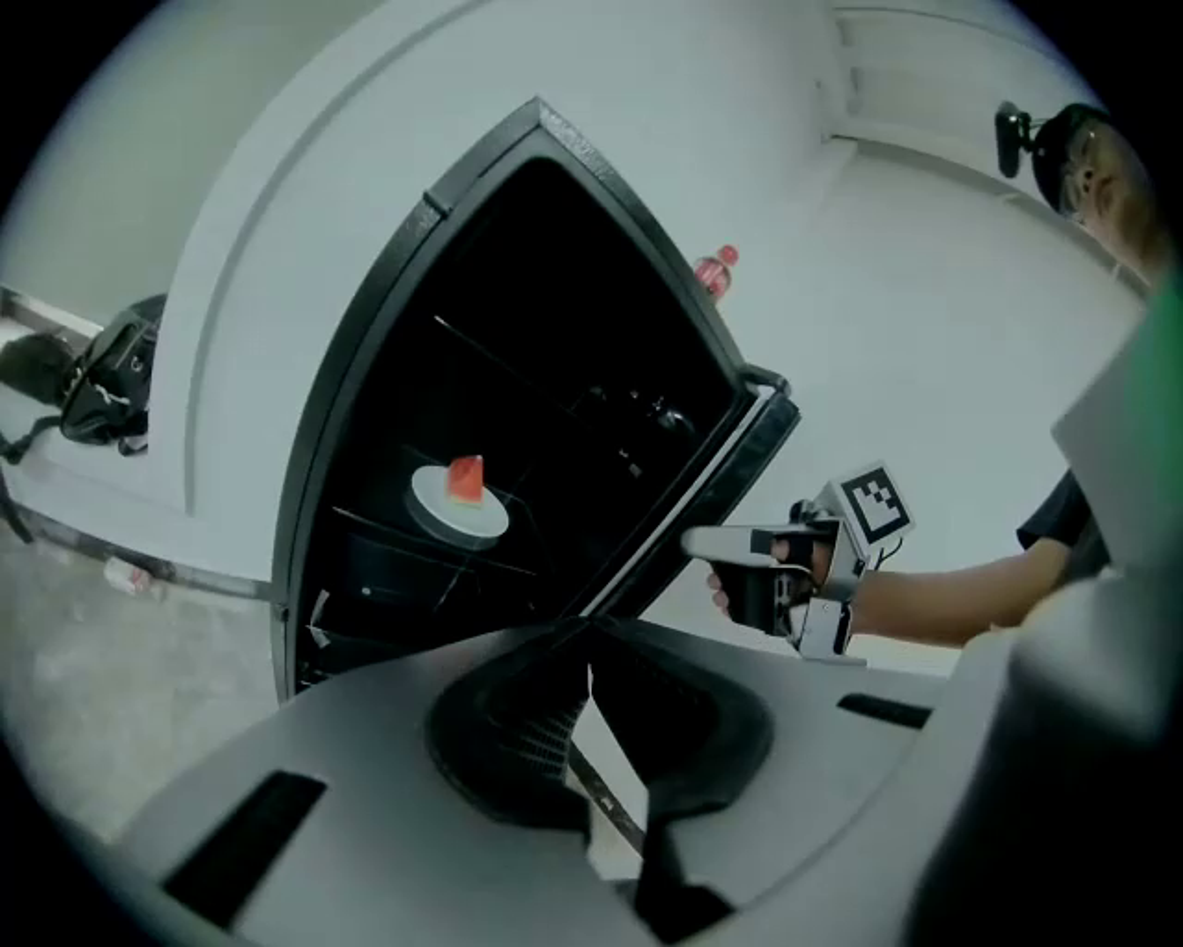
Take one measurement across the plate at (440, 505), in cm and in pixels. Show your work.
Real size ~ 15.3 cm
Edge pixels: (411, 481), (507, 526)
Size in pixels = sqrt((507 - 411)**2 + (526 - 481)**2) = 106 px
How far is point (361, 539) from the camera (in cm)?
47.0
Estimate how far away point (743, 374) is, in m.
0.310
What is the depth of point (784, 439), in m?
0.300
